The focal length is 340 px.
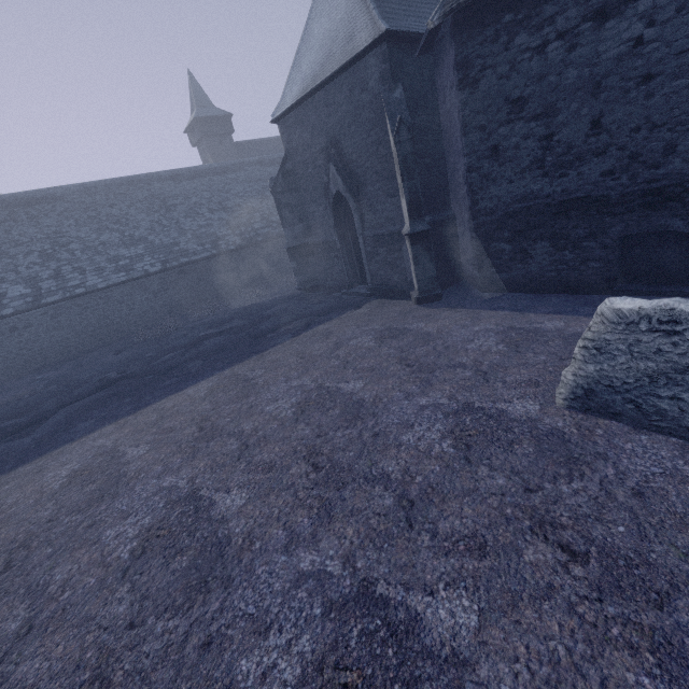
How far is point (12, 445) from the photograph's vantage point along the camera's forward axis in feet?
30.0

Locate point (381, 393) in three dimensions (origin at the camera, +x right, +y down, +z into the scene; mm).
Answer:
(745, 982, 6906)

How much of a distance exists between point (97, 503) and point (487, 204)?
11.4 metres

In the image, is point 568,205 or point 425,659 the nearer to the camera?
point 425,659

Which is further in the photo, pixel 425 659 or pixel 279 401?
pixel 279 401

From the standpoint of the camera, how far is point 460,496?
13.9 ft

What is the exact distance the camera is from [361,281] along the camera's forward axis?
15.4 meters

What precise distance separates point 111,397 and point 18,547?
587 cm

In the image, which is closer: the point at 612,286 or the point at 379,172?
the point at 612,286

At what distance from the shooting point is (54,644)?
378 cm

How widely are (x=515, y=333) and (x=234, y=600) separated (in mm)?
7232

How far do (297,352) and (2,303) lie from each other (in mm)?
16683

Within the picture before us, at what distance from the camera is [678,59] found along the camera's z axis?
20.0ft

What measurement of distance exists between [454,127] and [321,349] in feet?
25.1

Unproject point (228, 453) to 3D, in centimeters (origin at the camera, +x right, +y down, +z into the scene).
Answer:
(-212, 200, 630)

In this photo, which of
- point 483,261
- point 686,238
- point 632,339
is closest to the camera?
point 632,339

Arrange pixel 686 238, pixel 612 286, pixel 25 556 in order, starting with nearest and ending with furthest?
pixel 25 556, pixel 686 238, pixel 612 286

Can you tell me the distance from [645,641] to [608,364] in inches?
117

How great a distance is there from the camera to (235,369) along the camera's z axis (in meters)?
10.2

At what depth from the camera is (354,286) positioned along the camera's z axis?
1541 cm

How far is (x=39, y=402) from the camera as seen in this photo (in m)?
12.1

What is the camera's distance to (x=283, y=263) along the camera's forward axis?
24.6m

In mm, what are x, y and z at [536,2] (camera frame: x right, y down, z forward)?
(4033, -7174, 7230)
